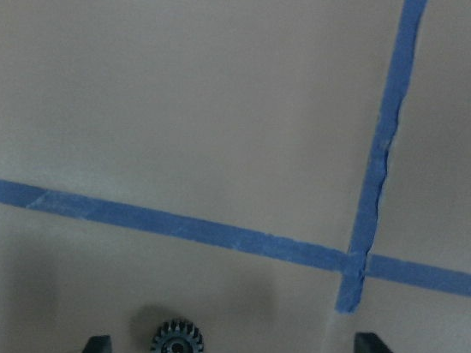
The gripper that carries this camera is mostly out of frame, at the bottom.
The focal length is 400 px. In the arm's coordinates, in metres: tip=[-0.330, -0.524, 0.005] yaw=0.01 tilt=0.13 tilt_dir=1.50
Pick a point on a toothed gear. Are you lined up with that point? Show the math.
Toothed gear: at (176, 344)
Going straight down, the gripper lands at: (227, 332)
Error right in the image ≈ -0.022 m
Error up in the image ≈ -0.003 m
Image right, in the arm's axes = (cos(yaw), sin(yaw)) = (cos(0.01), sin(0.01)) = (1.000, 0.010)
Image up, in the arm's axes = (-sin(yaw), cos(yaw)) = (-0.010, 1.000)
Move = error right × image right + error up × image up = -0.022 × (1.000, 0.010) + (-0.003) × (-0.010, 1.000) = (-0.022, -0.003) m
New position = tip + move = (-0.330, -0.524) + (-0.022, -0.003) = (-0.352, -0.527) m
Length of the move = √((-0.022)² + (-0.003)²) = 0.022 m
Lined up (within 0.02 m)? 0.022 ≥ 0.02, so no
